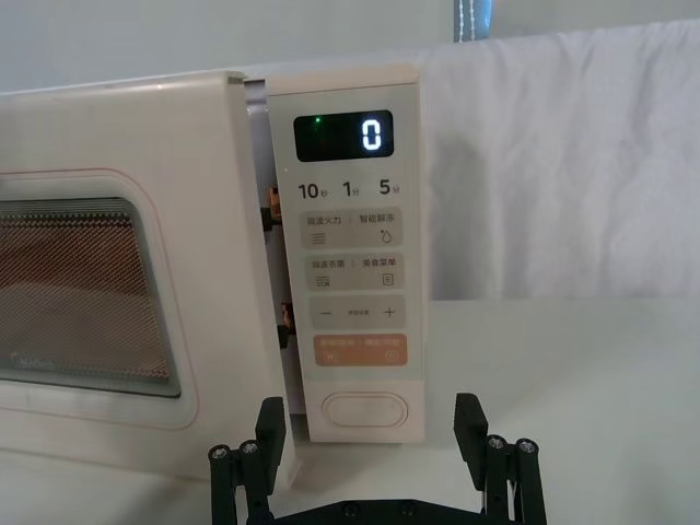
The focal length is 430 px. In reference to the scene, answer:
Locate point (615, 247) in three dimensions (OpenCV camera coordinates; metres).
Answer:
(0.352, -0.023, 0.566)

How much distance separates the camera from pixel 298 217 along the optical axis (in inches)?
9.68

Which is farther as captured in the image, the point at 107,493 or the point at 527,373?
the point at 527,373

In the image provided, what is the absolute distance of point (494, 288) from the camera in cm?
60.4

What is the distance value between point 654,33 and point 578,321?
339 mm

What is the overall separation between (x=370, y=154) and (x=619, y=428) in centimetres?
27.3

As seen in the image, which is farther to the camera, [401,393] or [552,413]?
[552,413]

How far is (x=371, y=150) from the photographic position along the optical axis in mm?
229

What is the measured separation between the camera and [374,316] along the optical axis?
0.262 m

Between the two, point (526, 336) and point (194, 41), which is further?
point (194, 41)

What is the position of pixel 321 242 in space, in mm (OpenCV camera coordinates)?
(-16, -13, 249)

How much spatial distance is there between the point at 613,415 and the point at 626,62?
1.339 feet

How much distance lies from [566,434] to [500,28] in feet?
2.086

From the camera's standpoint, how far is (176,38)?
741 mm

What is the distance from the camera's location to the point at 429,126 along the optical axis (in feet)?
1.801

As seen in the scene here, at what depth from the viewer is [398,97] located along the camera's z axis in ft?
0.718

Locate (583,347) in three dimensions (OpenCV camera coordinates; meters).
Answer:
(0.228, 0.080, 0.415)

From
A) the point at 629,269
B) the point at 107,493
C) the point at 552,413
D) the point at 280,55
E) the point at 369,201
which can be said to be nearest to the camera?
the point at 369,201

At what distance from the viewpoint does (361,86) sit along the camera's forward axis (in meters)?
0.219

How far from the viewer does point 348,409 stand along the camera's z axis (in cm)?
28.8

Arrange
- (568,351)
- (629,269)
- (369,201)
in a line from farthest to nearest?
(629,269)
(568,351)
(369,201)

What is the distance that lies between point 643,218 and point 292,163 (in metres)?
0.515

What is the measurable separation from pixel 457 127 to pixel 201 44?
0.484m
